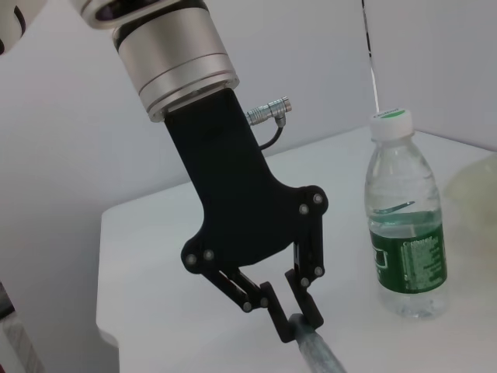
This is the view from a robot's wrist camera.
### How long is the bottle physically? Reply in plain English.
18.0 centimeters, roughly.

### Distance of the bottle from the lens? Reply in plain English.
I'd estimate 37.9 centimeters.

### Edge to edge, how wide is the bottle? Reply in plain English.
About 5.7 centimeters.

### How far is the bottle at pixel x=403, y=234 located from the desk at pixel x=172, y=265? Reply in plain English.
They're about 32.9 centimeters apart.

